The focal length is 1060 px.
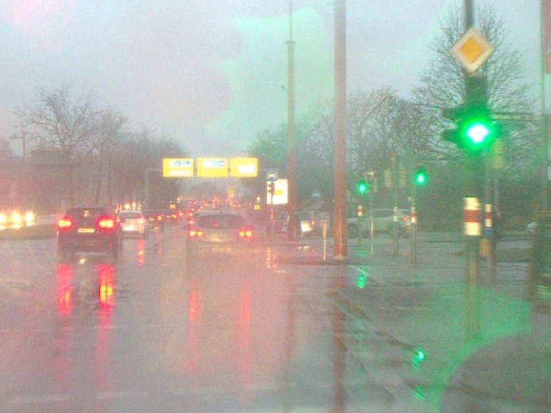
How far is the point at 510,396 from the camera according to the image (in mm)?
9460

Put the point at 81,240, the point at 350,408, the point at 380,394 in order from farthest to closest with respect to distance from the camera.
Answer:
the point at 81,240 → the point at 380,394 → the point at 350,408

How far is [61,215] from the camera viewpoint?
103ft

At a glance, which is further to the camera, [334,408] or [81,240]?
[81,240]

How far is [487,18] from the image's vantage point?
1291 centimetres

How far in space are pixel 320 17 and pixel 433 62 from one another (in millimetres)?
1513

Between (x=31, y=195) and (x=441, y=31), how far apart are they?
40.5 m

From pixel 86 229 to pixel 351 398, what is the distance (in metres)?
22.9

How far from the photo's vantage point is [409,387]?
950 cm

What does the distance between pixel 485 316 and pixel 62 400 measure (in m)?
3.81

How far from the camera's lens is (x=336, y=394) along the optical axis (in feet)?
30.4

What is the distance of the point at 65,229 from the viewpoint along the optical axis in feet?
103

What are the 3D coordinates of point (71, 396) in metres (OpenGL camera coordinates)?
(-1.70, -1.51, -8.77)

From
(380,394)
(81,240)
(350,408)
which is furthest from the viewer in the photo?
(81,240)

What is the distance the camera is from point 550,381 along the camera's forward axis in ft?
31.0

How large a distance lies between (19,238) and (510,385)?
43.6 meters

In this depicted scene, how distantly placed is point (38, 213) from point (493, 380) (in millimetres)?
43614

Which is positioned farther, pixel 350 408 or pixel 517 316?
pixel 517 316

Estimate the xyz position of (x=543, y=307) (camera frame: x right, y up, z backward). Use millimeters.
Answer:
(2936, -1062, -11695)

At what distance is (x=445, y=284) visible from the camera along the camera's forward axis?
9718 mm

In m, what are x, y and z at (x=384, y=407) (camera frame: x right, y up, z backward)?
(0.92, -1.61, -8.95)

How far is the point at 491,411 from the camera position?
9550 millimetres

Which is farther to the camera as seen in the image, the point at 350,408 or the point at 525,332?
the point at 525,332
